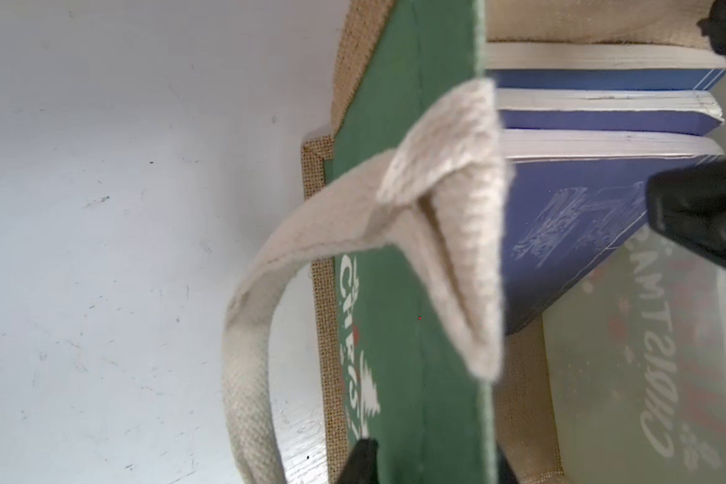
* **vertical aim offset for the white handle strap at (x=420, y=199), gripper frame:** 61 mm up
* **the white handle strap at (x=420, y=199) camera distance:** 65 mm
